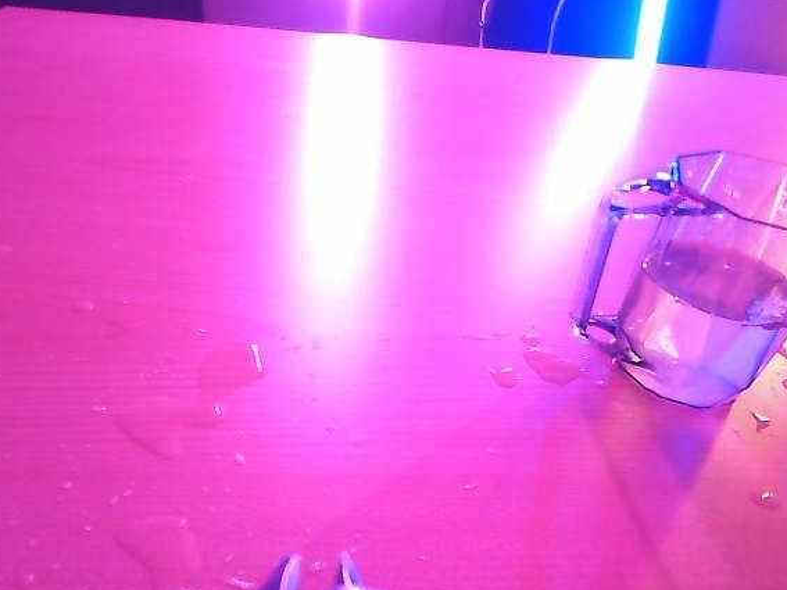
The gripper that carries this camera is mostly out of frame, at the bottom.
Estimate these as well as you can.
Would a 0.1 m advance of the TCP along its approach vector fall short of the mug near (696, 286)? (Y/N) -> Y
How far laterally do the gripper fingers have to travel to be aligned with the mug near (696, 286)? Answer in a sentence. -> The lateral move that lines the hand up with the mug near (696, 286) is 143 mm to the right.
